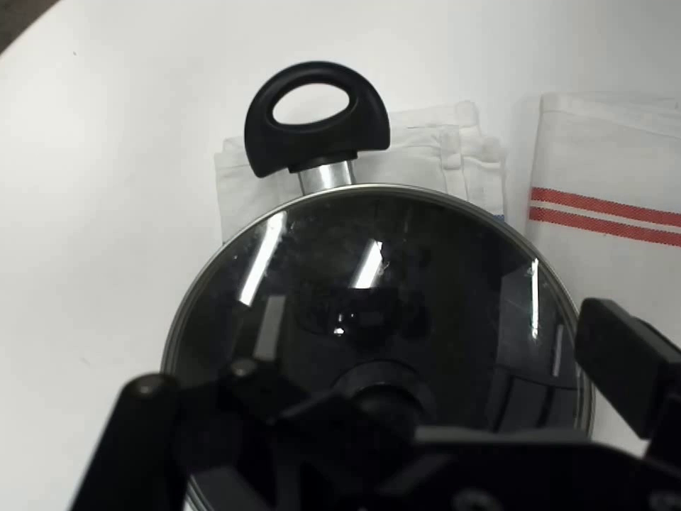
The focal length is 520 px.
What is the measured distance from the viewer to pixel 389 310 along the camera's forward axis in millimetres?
301

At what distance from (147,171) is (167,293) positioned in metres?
0.10

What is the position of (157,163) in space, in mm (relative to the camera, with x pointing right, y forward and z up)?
(-144, 407, 72)

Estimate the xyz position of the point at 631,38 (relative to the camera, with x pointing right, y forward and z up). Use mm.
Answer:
(217, 392, 162)

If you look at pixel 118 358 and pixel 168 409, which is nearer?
pixel 168 409

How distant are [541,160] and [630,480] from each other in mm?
337

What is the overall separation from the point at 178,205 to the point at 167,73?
101 millimetres

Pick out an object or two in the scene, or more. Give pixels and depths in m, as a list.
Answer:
- single pot handle (320, 143): 0.292 m

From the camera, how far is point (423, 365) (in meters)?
0.30

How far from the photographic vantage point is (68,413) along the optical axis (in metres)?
0.43

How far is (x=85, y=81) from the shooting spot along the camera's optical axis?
1.316 ft

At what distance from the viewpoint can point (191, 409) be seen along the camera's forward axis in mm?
107

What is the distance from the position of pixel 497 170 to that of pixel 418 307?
150 mm

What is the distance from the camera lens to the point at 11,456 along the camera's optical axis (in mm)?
430

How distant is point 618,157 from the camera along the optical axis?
39.0 cm

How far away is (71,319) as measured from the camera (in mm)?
421

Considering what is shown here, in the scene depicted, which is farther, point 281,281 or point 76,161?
point 76,161

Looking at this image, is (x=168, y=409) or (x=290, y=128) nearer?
(x=168, y=409)
